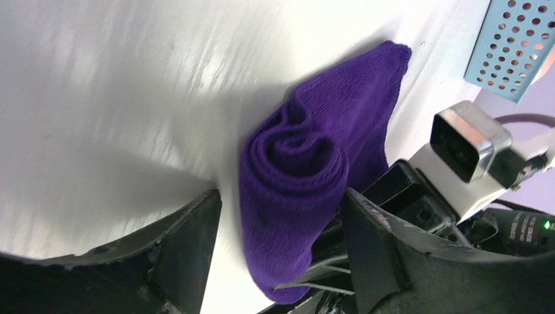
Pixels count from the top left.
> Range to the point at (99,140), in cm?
9.3
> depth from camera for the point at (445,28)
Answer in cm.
28.3
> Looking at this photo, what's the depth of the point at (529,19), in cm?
33.5
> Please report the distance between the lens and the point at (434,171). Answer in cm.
20.2
